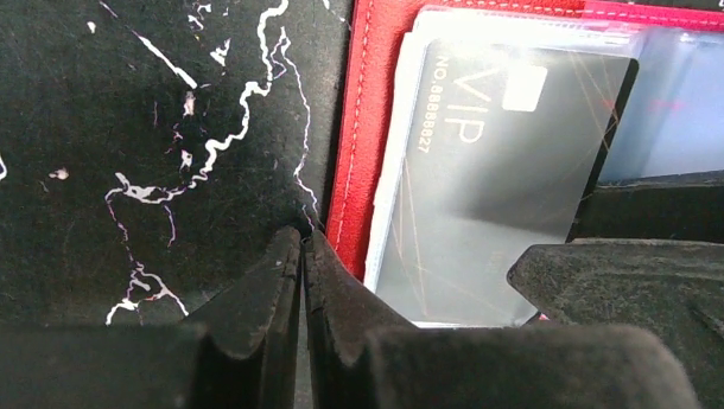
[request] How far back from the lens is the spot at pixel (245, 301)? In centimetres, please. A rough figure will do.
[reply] From the lens, the spot at pixel (245, 301) is about 9 cm away.
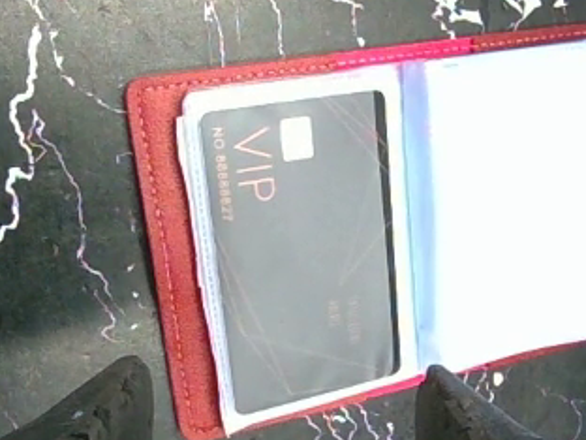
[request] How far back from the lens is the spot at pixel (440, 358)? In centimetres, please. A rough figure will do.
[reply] From the lens, the spot at pixel (440, 358) is about 25 cm away.
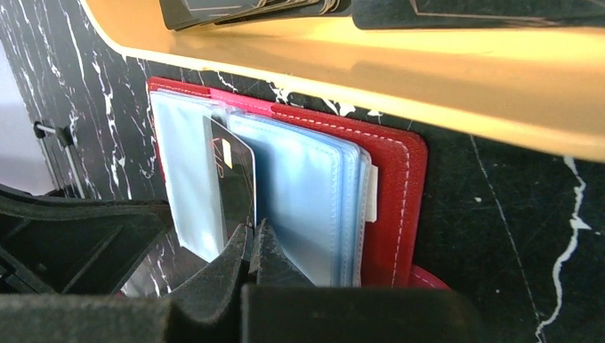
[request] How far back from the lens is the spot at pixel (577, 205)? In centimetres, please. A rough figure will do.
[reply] From the lens, the spot at pixel (577, 205) is about 8 cm away.
